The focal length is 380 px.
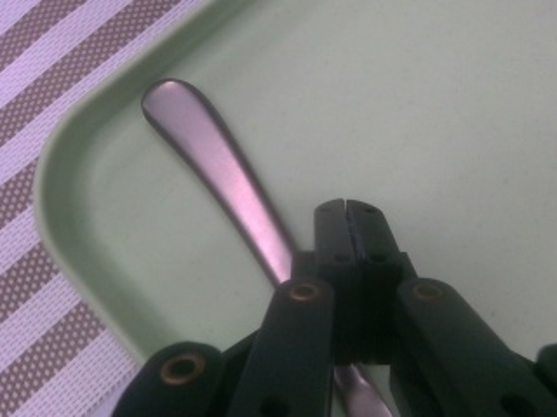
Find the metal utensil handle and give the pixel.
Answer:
(214, 164)

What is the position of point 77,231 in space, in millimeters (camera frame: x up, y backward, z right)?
(-7, -116, -59)

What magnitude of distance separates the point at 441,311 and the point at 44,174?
0.11 metres

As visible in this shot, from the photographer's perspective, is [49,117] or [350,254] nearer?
[350,254]

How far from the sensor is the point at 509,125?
0.384 feet

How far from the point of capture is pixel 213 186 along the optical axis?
0.386 feet

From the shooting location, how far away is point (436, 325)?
0.06 m

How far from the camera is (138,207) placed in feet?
0.39

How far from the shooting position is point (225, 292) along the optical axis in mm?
115

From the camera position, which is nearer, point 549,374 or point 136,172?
point 549,374

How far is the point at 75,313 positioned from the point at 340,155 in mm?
94

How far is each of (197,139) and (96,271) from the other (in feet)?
0.16

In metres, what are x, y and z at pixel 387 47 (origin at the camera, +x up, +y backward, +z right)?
(0.054, -0.124, 0.037)

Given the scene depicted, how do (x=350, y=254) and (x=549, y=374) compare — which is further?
(x=350, y=254)

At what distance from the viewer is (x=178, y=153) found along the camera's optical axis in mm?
122

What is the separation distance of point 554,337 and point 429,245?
4.6 centimetres

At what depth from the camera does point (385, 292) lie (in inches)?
2.98

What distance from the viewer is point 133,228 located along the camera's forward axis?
0.390 ft
